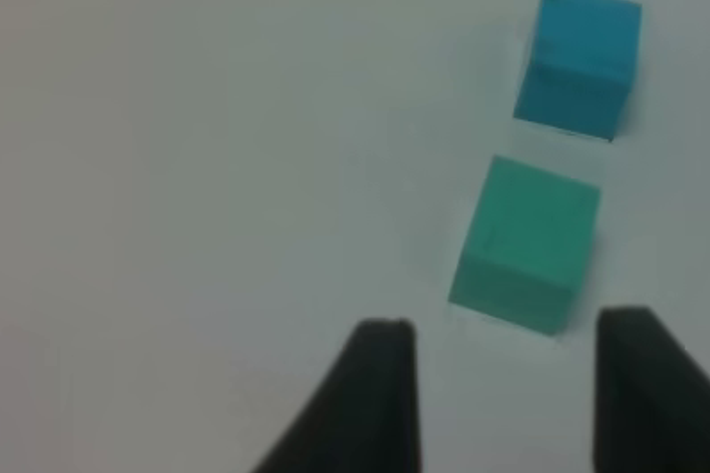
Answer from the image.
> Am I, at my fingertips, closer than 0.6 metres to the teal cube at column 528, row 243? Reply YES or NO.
YES
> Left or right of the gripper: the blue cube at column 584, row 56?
Right
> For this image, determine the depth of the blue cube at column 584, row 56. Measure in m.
0.407 metres
